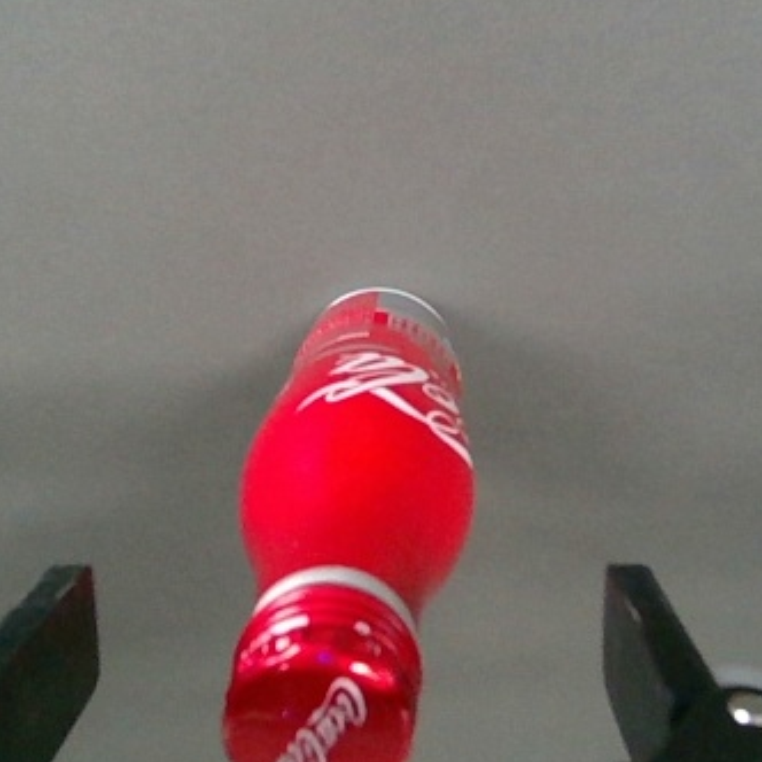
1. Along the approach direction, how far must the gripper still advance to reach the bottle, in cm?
About 1.3cm, forward only.
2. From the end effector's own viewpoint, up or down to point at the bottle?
Nudge it up.
